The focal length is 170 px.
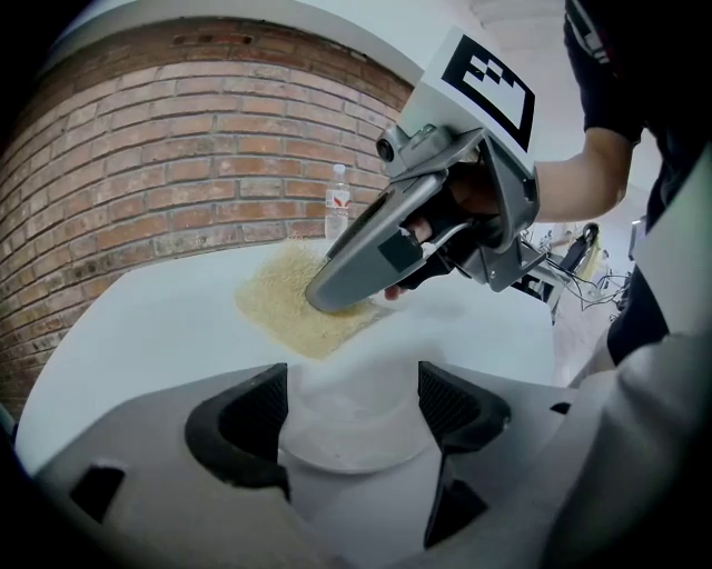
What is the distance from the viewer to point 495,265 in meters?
0.107

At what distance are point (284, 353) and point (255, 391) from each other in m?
0.096

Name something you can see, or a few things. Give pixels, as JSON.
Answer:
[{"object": "brick wall", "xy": [168, 168]}]

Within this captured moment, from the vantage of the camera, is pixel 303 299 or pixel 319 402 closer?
pixel 319 402

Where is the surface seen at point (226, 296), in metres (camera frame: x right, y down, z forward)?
(-0.177, 0.018, 0.195)

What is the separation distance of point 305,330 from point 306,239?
1.453ft

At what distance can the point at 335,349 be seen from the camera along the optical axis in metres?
0.136

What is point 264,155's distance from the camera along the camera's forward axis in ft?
1.132

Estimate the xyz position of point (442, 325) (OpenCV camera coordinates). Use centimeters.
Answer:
(9.6, 4.7, 17.3)

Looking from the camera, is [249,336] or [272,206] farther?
[272,206]

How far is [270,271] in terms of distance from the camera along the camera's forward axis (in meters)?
0.118

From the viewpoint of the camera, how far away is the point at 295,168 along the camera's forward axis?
1.337 ft

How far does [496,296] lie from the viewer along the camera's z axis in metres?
0.250

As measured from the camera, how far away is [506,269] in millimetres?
107

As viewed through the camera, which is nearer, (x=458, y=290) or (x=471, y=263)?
(x=471, y=263)

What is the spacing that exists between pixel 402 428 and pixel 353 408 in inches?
1.27

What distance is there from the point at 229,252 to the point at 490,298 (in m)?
0.572

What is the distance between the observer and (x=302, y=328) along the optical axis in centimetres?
12.4
